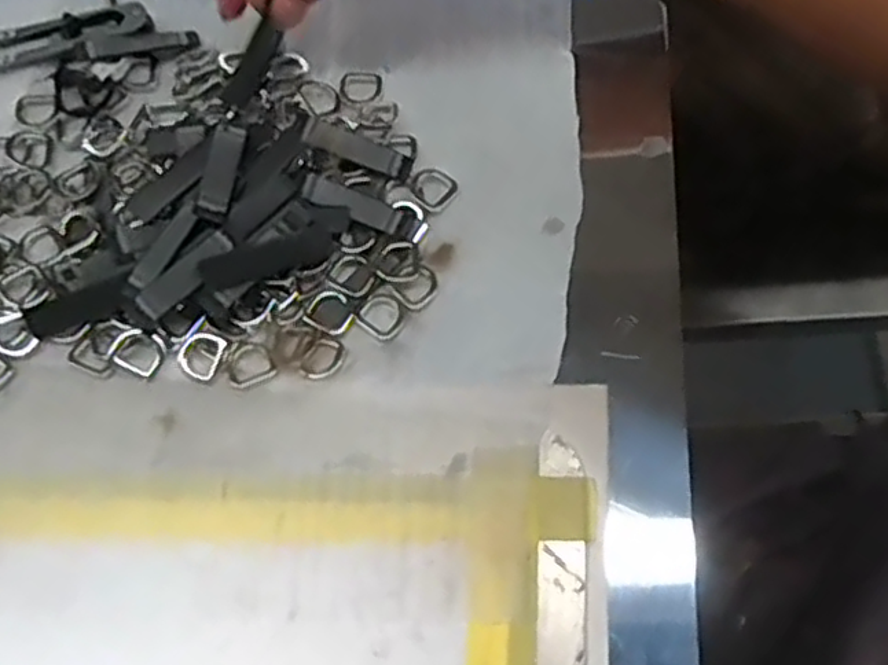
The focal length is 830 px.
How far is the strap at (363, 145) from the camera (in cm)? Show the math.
Edge pixels: (305, 126), (409, 170)
Real span: about 4.7 cm
Apparent span = sqrt((409 - 305)^2 + (170 - 126)^2) = 113 px
Depth = focal length * real span / apparent span = 830 * 4.7 / 113 = 34.5 cm
